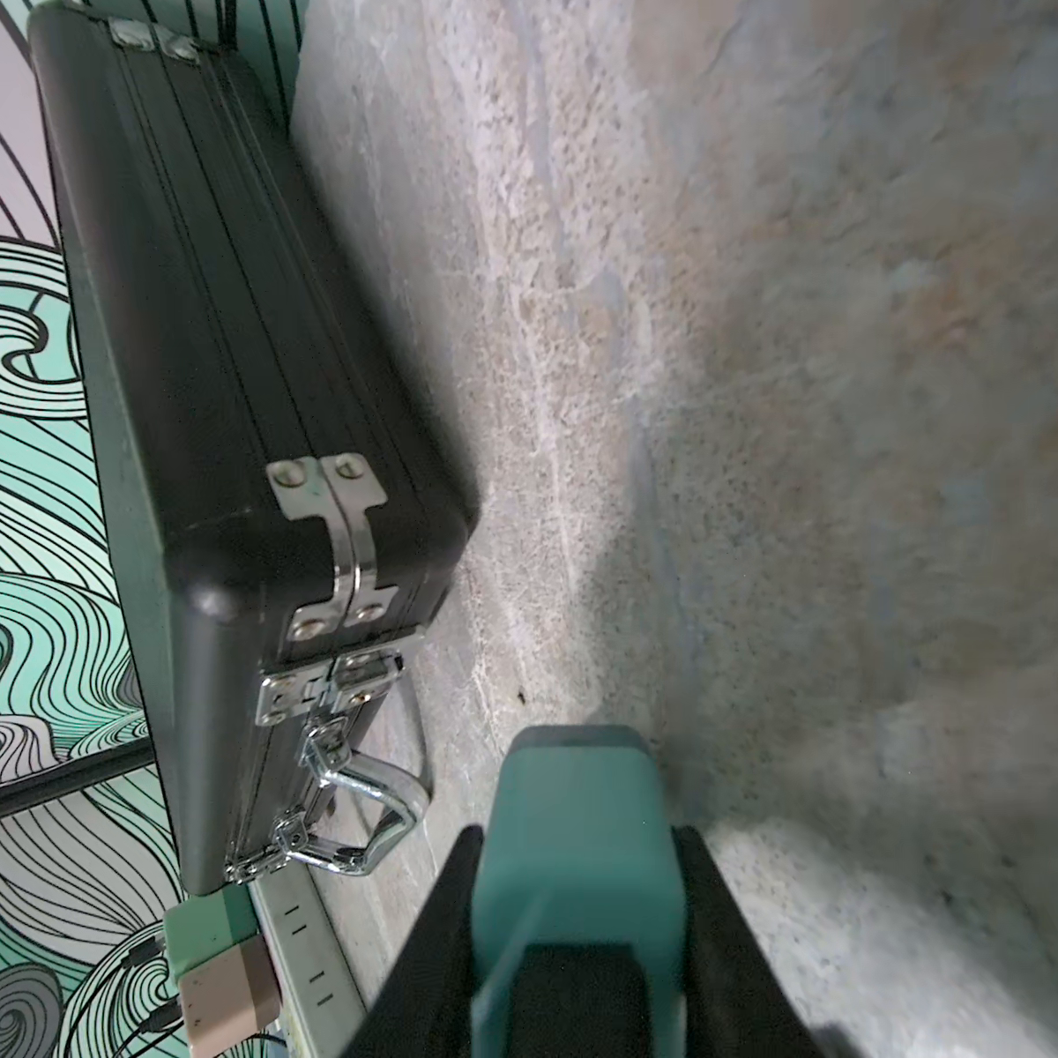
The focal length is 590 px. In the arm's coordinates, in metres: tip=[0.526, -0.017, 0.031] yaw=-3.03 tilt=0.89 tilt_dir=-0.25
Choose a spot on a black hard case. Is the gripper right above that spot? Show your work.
Black hard case: pixel (221, 367)
Going straight down, the gripper lands at: (678, 794)
Error right in the image: about -0.086 m
Error up in the image: about 0.075 m
Image right, in the arm's axes = (cos(yaw), sin(yaw)) = (cos(-3.03), sin(-3.03)) = (-0.994, -0.111)
Image up, in the arm's axes = (-sin(yaw), cos(yaw)) = (0.111, -0.994)
Move = error right * image right + error up * image up = -0.086 * (-0.994, -0.111) + 0.075 * (0.111, -0.994) = (0.094, -0.065) m
Goal = tip + move = (0.526, -0.017) + (0.094, -0.065) = (0.620, -0.082) m
Distance to move = sqrt(0.094^2 + (-0.065)^2) = 0.114 m
Lined up (within 0.02 m)? 0.114 >= 0.02, so no
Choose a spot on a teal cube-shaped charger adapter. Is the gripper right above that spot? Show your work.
Teal cube-shaped charger adapter: pixel (574, 889)
Going straight down, the gripper lands at: (678, 794)
Error right in the image: about 0.020 m (measured in the arm's xy plane; from this camera angle, the point appears left of the landing spot)
Error up in the image: about 0.018 m (measured in the arm's xy plane; from this camera angle, the point appears below the landing spot)
Image right, in the arm's axes = (cos(yaw), sin(yaw)) = (cos(-3.03), sin(-3.03)) = (-0.994, -0.111)
Image up, in the arm's axes = (-sin(yaw), cos(yaw)) = (0.111, -0.994)
Move = error right * image right + error up * image up = 0.020 * (-0.994, -0.111) + 0.018 * (0.111, -0.994) = (-0.018, -0.020) m
Goal = tip + move = (0.526, -0.017) + (-0.018, -0.020) = (0.508, -0.037) m
Distance to move = sqrt((-0.018)^2 + (-0.020)^2) = 0.027 m
Lined up (within 0.02 m)? 0.027 >= 0.02, so no
